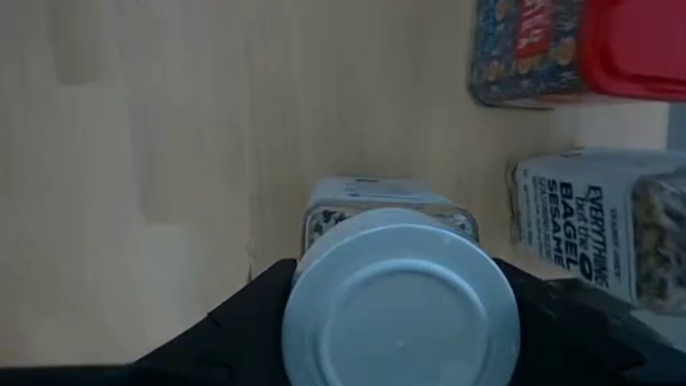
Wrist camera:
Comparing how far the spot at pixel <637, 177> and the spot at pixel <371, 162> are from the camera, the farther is the spot at pixel <371, 162>.
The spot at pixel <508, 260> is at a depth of 207mm.
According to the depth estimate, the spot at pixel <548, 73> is 136mm from the camera.
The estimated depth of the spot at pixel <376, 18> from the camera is 184mm.
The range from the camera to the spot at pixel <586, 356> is 63mm.
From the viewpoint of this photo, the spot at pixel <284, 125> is 186mm away.
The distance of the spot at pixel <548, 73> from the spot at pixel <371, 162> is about 80mm.
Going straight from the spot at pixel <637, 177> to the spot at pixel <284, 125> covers 127mm.
